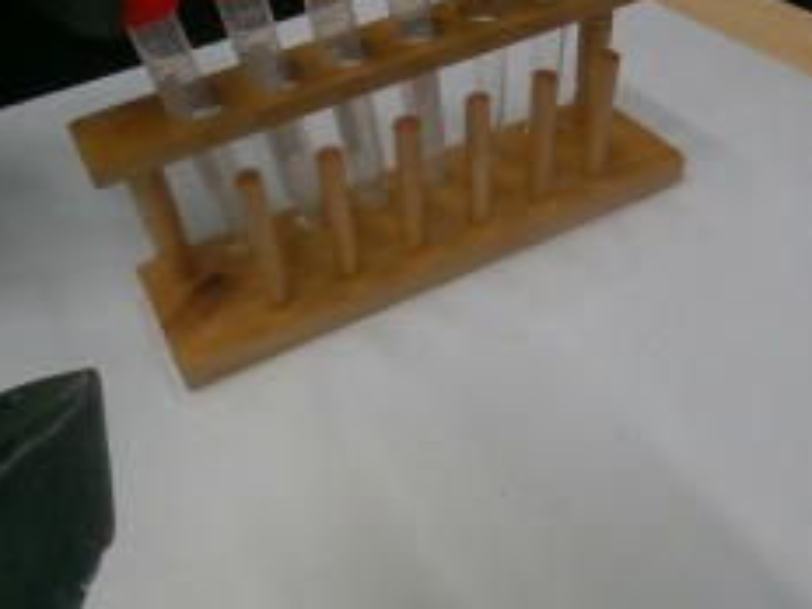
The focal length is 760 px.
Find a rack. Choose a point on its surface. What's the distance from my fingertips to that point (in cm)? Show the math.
Where the fingertips would meet: at (461, 414), depth ≈ 11.2 cm
Rack: at (250, 295), depth ≈ 30.5 cm
Forward = object depth − fingertip depth = 30.5 − 11.2 = 19.3 cm
Right of the fingertips ≈ -6.9 cm
Down from the fingertips ≈ -3.3 cm
Straight-line distance = √(forward² + right² + down²) = √(19.3² + (-6.9)² + (-3.3)²) = 20.8 cm
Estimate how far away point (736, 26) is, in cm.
48.9
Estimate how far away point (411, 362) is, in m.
0.29
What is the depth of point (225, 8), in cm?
25.2
